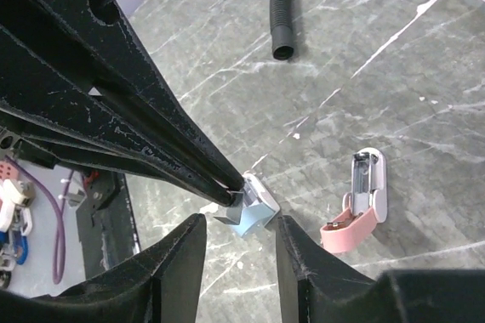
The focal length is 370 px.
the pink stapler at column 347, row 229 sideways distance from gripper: 6.6 centimetres right
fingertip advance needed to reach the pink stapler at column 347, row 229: 4.8 centimetres
